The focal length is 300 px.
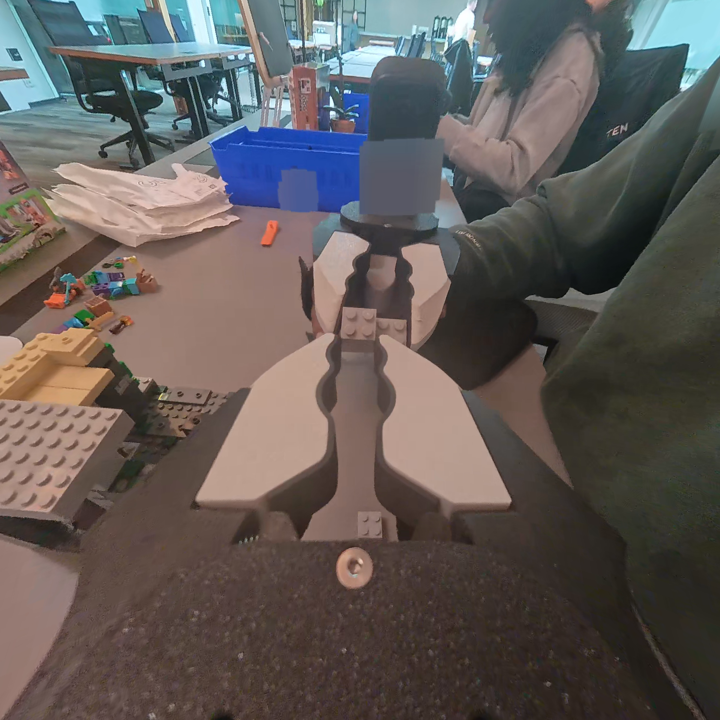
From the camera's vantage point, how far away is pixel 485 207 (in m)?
0.819

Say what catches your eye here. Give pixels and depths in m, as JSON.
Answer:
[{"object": "table", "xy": [218, 311], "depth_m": 0.359}, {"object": "grey brick assembly", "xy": [358, 325], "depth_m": 0.141}, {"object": "brick building", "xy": [58, 428], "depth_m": 0.142}]

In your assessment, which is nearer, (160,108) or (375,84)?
(375,84)

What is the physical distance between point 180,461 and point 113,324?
35.5 cm

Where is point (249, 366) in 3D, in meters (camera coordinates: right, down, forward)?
(-0.112, 0.006, 0.305)

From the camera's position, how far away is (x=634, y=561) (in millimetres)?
186

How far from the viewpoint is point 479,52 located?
166.8cm

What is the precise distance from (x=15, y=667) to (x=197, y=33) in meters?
6.885

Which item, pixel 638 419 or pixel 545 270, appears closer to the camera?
pixel 638 419

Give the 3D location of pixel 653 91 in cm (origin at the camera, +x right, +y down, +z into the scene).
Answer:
(66.2, -60.5, 68.2)

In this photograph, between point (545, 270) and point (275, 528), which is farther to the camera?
point (545, 270)

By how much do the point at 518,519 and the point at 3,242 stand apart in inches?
23.95

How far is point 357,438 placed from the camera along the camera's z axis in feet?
0.840

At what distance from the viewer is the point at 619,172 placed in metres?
0.288

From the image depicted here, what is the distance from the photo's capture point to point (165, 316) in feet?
1.138

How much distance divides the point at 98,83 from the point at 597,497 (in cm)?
403.2

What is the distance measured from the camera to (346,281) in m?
0.164

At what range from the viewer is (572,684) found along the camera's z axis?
0.039 metres
